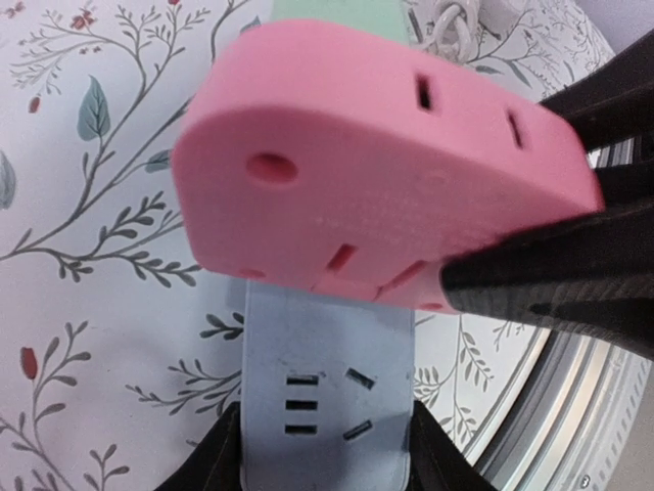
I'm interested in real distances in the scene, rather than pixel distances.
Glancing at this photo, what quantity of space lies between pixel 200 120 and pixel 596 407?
266mm

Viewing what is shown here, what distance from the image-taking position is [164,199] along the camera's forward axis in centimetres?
11.4

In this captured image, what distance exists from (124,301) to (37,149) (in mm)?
71

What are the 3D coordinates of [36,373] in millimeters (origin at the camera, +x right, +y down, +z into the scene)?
(-99, 46, 85)

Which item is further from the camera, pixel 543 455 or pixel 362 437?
pixel 543 455

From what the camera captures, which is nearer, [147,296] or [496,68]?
[147,296]

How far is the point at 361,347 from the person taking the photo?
83 mm

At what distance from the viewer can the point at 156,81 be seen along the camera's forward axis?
0.398ft

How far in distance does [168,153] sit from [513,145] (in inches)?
4.60

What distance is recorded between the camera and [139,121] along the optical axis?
11.6cm

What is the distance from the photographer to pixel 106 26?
0.388ft

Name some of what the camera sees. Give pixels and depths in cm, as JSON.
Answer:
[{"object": "grey strip", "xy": [327, 378], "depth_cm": 8.0}]

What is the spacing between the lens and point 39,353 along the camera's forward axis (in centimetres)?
8.7

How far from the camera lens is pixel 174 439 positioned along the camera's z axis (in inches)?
3.82

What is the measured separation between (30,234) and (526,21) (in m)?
0.385

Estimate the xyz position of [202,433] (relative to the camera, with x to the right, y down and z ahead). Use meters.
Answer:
(-0.041, 0.065, 0.101)

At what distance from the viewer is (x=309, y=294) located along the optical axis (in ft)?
0.273

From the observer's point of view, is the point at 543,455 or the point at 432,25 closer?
the point at 543,455
